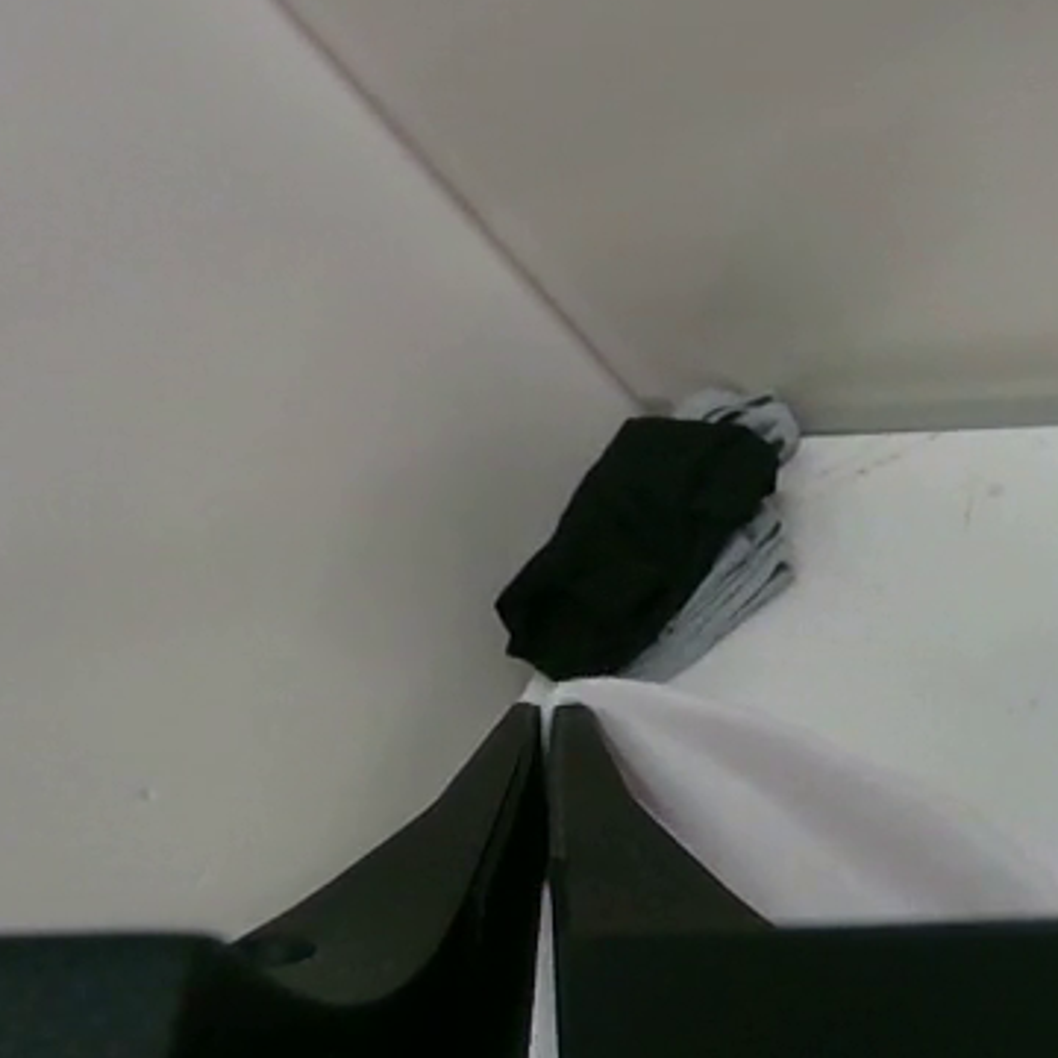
[request] How far does the camera sit from the grey garment at (753, 571) in centimetres?
[reply] 71.3 centimetres
[request] How long is the black garment at (656, 506) in actual size in centimetres?
[reply] 20.4 centimetres
[request] How far away from the viewer does the black garment at (656, 506) sit in centimetres?
[reply] 75.7 centimetres
